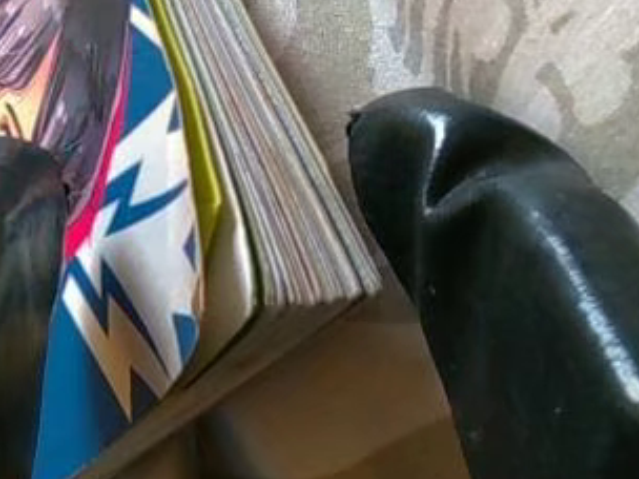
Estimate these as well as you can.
I'd like the distance from the camera to the spot at pixel (x=13, y=110). Give it in metres. Tell me briefly. I'd estimate 0.133 m.
I'd like the distance from the camera to the spot at pixel (x=335, y=284). Give it in metres. Tell me briefly. I'd estimate 0.095 m.
I'd like the distance from the camera to the spot at pixel (x=83, y=116). Give it in metres. Tell me briefly. I'd estimate 0.119 m.
I'd like the distance from the camera to the spot at pixel (x=104, y=387). Give it in metres. Tell me briefly. I'd estimate 0.105 m.
I'd like the distance from the camera to the spot at pixel (x=320, y=99). Give it in metres. Tell me briefly. I'd estimate 0.124 m.
I'd like the distance from the camera to the spot at pixel (x=602, y=318). Give it in metres. Tell me briefly. I'd estimate 0.062 m.
